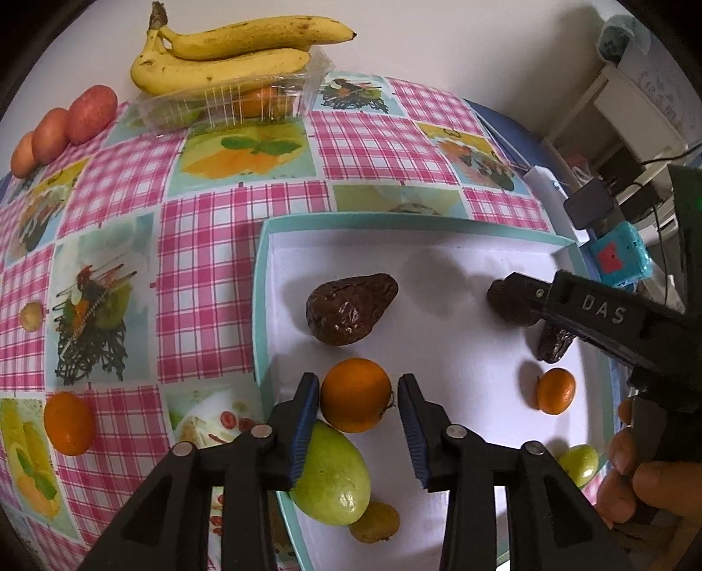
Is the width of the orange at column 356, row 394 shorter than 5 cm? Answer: yes
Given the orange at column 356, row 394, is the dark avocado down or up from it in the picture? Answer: up
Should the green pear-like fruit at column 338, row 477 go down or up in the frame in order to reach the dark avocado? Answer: up
